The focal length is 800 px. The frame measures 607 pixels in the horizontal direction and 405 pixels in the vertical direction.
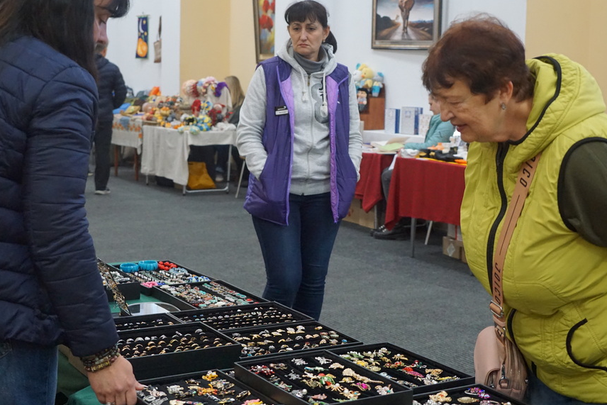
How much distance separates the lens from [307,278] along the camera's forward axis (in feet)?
10.2

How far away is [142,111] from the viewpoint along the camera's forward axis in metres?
10.8

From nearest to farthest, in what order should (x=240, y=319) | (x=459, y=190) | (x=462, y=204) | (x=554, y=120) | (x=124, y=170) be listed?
(x=554, y=120)
(x=462, y=204)
(x=240, y=319)
(x=459, y=190)
(x=124, y=170)

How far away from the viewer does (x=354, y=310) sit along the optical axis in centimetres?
470

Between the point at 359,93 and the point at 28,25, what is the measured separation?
7078 millimetres

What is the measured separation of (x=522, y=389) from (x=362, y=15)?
7.34 meters

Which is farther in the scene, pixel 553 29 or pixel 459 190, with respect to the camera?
pixel 553 29

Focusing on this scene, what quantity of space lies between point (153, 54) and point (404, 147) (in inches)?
291

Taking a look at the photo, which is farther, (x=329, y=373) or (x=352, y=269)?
(x=352, y=269)

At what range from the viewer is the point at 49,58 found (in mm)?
1384

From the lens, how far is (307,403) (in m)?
1.59

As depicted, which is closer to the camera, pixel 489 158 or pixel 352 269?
pixel 489 158

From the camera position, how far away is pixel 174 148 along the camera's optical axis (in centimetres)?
911

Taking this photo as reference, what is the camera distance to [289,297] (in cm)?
301

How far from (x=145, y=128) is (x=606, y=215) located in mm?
8521

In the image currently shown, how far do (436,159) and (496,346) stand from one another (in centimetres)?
410

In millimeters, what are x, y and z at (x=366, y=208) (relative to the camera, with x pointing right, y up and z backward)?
(536, -48, -6797)

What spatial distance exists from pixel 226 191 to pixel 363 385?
25.3 feet

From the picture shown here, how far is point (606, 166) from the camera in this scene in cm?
150

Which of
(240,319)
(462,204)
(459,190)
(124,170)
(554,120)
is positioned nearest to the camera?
(554,120)

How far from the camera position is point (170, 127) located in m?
9.24

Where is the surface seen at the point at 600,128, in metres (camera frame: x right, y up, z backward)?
(0.57, 0.14, -1.52)

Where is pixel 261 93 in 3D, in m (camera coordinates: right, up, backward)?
(-0.16, 0.41, -3.01)
